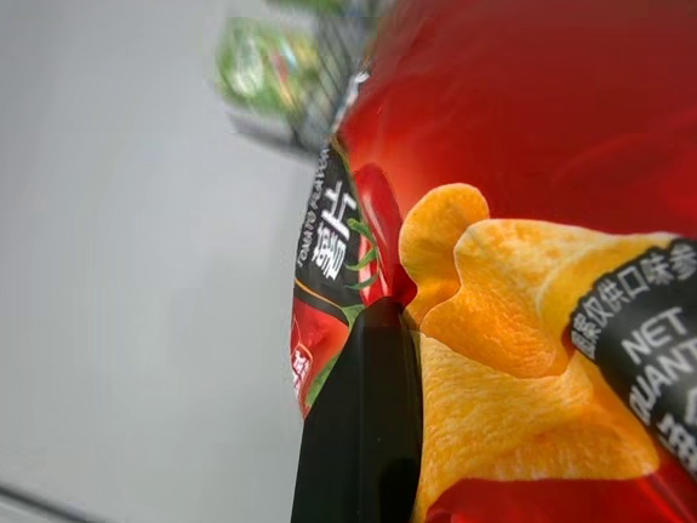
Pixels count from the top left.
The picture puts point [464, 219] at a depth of 0.077 m.
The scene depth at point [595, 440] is 0.060 m.
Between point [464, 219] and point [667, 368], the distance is 0.036 m.
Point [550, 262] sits 0.064 m from the camera.
